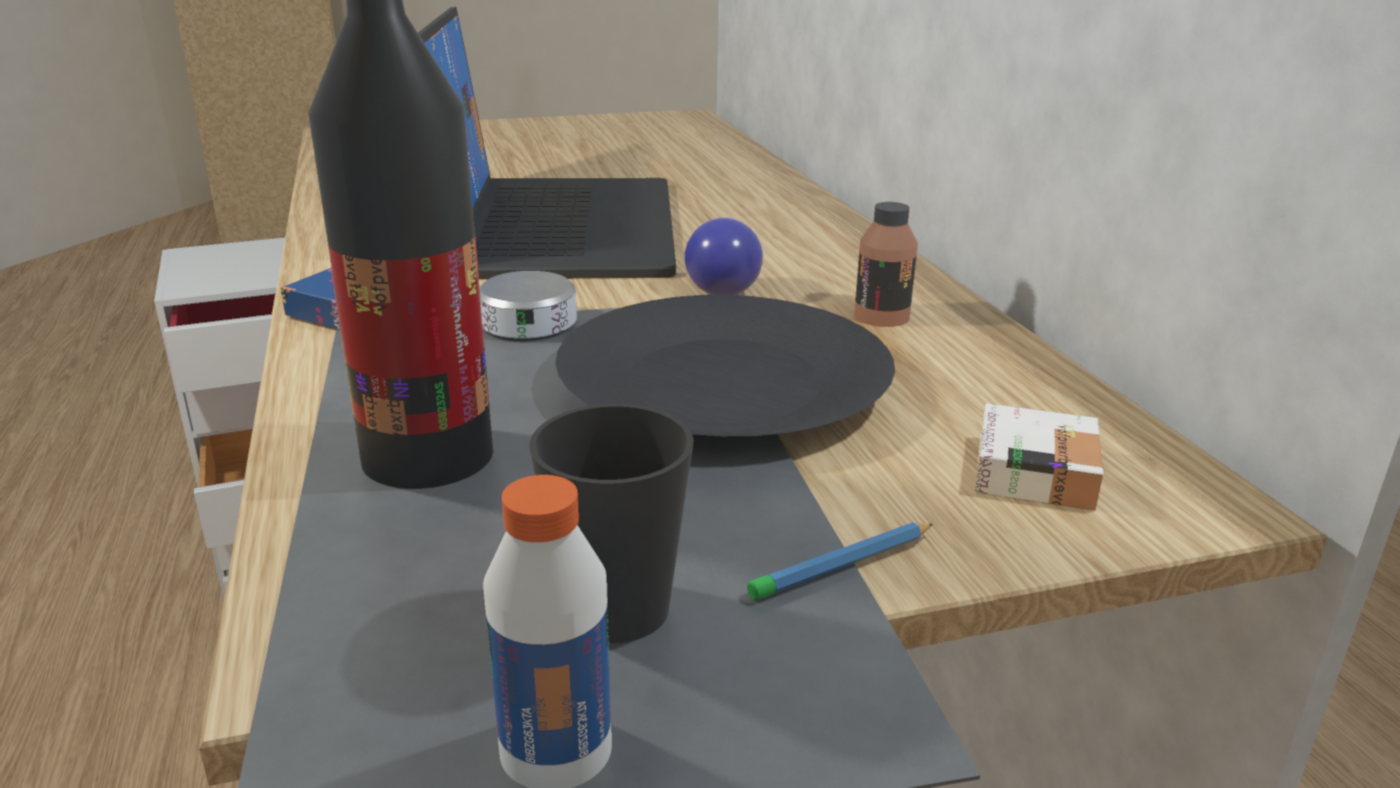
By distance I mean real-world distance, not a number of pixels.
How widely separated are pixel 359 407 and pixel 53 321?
273.0 centimetres

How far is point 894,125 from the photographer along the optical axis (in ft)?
3.873

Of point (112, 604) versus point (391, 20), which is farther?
point (112, 604)

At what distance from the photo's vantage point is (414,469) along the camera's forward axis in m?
0.679

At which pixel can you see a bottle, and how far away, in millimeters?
[548,639], 427 millimeters

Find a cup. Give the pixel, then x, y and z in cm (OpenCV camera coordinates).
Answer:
(624, 508), at (-3.6, 5.4, 50.4)

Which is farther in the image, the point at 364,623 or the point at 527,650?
the point at 364,623

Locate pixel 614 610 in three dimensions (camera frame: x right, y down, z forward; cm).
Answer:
(-4.3, 11.0, 53.9)

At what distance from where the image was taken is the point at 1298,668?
71.2 centimetres

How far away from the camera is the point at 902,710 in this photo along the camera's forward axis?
1.674ft

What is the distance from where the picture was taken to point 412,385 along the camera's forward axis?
653mm

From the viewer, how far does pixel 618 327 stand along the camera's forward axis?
0.885 m

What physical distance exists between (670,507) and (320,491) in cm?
28.0

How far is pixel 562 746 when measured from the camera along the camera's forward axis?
0.453 m

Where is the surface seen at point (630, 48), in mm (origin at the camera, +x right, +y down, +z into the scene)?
(-209, -1037, 3188)

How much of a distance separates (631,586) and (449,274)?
229 mm

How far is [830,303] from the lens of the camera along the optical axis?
99.2 cm

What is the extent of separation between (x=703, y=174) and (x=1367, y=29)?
34.73 inches
